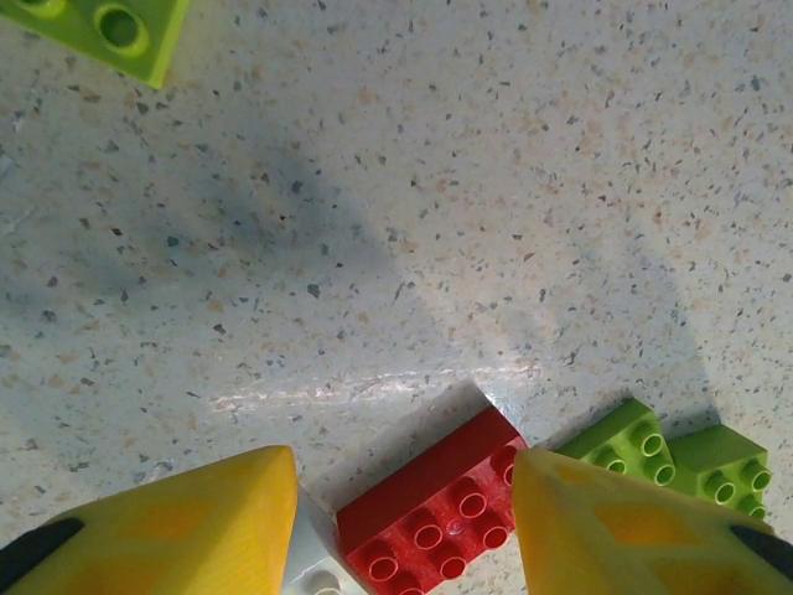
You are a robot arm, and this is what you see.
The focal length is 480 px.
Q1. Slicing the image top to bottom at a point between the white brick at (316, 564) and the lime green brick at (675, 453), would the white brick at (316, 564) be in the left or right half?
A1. left

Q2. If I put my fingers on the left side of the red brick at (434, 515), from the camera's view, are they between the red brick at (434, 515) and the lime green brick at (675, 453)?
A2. no

